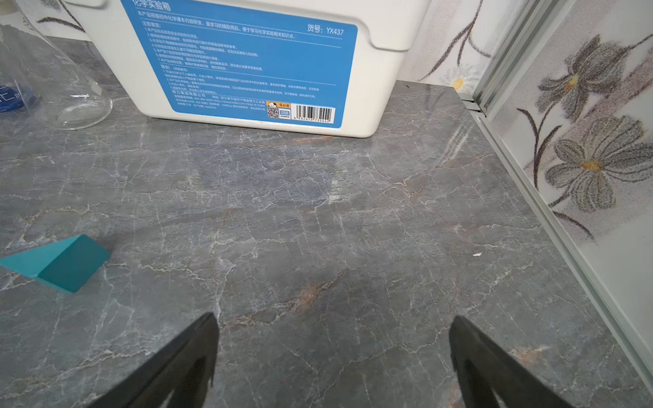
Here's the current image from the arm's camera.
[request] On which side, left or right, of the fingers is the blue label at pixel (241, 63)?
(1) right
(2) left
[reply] (2)
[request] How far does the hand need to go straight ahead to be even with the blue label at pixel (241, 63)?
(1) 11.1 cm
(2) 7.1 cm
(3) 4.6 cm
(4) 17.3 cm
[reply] (4)
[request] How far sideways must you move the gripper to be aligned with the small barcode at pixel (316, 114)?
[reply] 1.7 cm left.
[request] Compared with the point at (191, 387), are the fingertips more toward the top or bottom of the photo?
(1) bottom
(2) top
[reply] (2)
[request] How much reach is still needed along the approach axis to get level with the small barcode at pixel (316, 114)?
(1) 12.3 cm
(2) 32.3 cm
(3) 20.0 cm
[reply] (3)
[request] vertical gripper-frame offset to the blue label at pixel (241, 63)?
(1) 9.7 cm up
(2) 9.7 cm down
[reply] (1)
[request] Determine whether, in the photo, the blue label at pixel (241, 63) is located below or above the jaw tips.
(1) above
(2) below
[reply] (1)
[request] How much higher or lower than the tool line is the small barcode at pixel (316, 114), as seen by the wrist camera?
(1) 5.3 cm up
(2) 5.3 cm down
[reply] (1)
